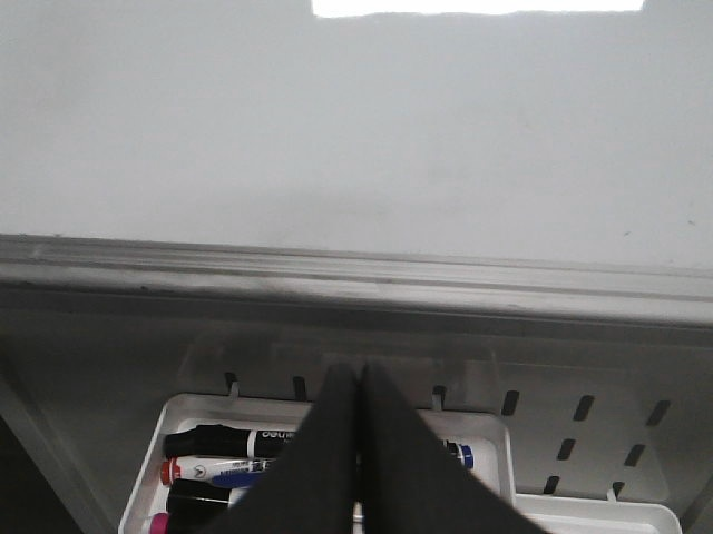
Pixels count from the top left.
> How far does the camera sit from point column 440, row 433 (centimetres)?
31 centimetres.
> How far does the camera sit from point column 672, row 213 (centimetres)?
19 centimetres.
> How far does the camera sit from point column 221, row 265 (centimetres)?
20 centimetres.
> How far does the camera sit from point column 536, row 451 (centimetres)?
34 centimetres.
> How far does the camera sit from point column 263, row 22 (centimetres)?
21 centimetres.
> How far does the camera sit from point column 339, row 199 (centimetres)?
20 centimetres.
